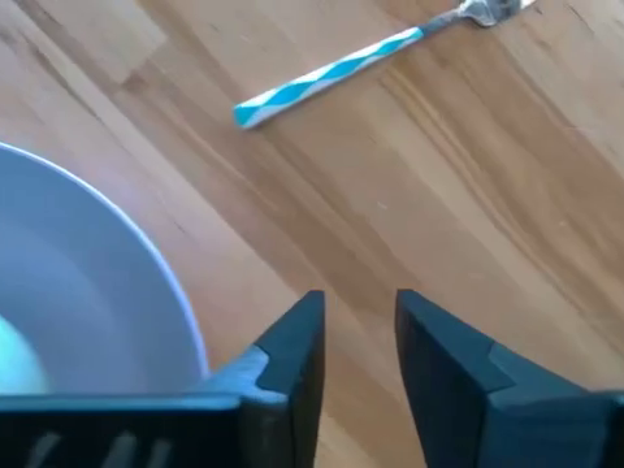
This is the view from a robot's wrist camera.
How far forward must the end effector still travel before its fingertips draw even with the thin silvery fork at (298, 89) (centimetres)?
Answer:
13.5
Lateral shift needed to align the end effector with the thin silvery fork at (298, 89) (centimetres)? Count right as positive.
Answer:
-2.3
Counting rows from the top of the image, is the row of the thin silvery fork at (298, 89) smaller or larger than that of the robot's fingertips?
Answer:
smaller
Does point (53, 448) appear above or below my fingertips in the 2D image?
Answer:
below
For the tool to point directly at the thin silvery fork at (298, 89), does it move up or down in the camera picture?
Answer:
up
